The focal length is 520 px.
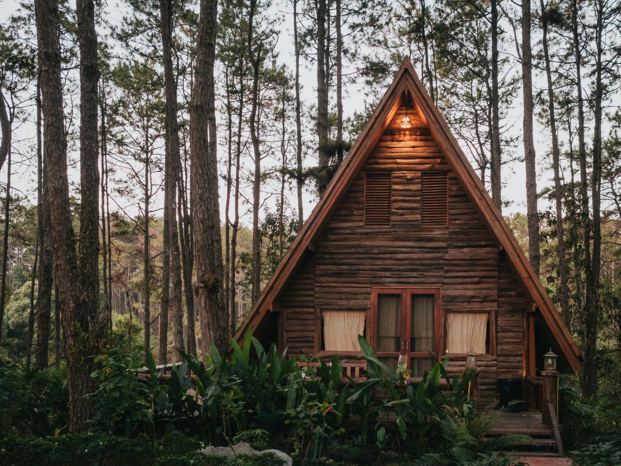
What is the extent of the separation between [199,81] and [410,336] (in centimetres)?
669

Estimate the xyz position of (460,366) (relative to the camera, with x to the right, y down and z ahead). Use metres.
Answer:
(3.04, 2.72, 10.55)

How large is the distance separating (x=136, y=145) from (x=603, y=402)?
23.8 metres

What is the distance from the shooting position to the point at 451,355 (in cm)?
1059

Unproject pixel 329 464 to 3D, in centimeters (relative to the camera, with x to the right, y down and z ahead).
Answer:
(24, 292, 654)

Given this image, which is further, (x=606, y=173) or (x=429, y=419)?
(x=606, y=173)

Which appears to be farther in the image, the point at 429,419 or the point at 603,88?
the point at 603,88

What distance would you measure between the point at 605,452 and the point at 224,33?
23.0 m

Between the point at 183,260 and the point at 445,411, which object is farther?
the point at 183,260

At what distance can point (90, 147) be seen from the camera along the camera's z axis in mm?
8875

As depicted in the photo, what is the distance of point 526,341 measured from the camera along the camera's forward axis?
412 inches

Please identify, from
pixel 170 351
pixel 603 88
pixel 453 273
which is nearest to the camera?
pixel 453 273

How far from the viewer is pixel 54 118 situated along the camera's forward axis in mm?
8352

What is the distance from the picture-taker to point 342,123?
24.8m

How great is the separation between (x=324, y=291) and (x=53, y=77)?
6402 mm

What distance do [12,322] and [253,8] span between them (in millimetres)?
26904

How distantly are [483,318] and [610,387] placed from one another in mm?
12375

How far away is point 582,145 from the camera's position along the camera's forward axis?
18.2 metres

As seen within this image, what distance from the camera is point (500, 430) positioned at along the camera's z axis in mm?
8141

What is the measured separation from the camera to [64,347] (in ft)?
26.7

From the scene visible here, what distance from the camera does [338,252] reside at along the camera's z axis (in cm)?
1107

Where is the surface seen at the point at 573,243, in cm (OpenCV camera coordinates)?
(909, 37, 1794)

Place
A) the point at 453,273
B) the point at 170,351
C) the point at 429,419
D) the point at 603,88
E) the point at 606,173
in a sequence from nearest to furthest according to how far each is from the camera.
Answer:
the point at 429,419 → the point at 453,273 → the point at 603,88 → the point at 606,173 → the point at 170,351
